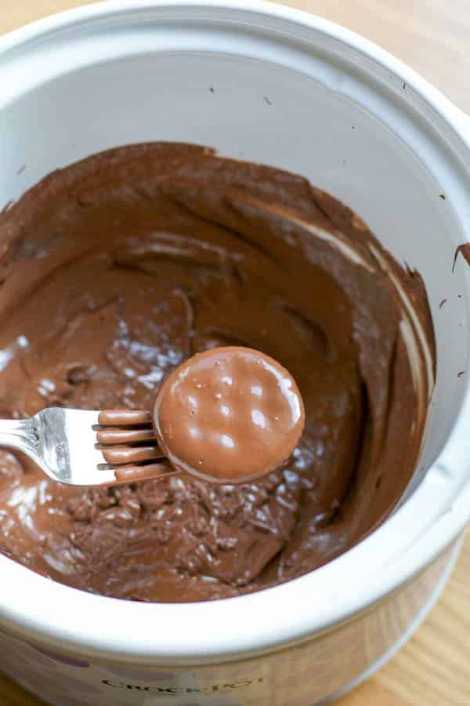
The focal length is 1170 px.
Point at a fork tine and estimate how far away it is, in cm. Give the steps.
Location: (131, 454)
Opposite edges: (103, 456), (164, 454)
Size in the image = √((164 − 103)² + (456 − 454)²) = 61 px
Physical size ≈ 2.2 cm
Depth = focal length × physical size ÷ size in the image = 1170 × 2.2 ÷ 61 = 42.2 cm
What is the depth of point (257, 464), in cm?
40.7
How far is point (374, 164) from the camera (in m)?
0.442
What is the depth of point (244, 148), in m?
0.473
